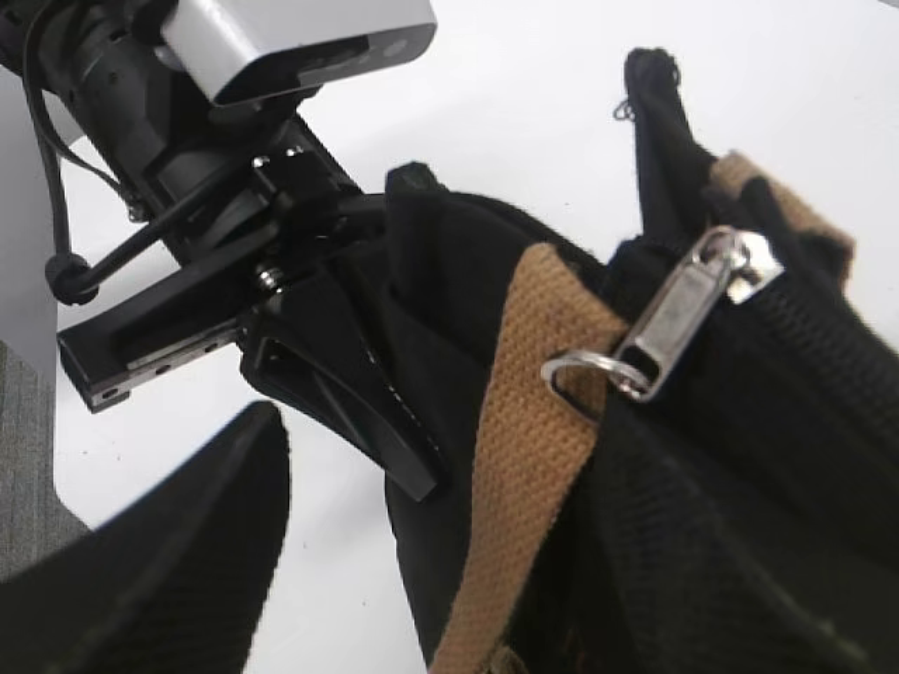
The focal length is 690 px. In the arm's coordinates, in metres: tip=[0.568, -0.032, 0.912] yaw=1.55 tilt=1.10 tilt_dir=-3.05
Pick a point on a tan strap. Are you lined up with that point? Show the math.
Tan strap: at (528, 420)
Where the gripper would land, going straight down: (494, 557)
Error right in the image ~ 0.014 m
Error up in the image ~ 0.020 m
Image right, in the arm's axes = (cos(yaw), sin(yaw)) = (cos(1.55), sin(1.55)) = (0.021, 1.000)
Image up, in the arm's axes = (-sin(yaw), cos(yaw)) = (-1.000, 0.021)
Move = error right * image right + error up * image up = 0.014 * (0.021, 1.000) + 0.020 * (-1.000, 0.021) = (-0.020, 0.014) m
Target = tip + move = (0.568, -0.032) + (-0.020, 0.014) = (0.548, -0.018) m
Length of the move = sqrt((-0.020)**2 + 0.014**2) = 0.024 m
Lined up (within 0.02 m)? 0.024 >= 0.02, so no
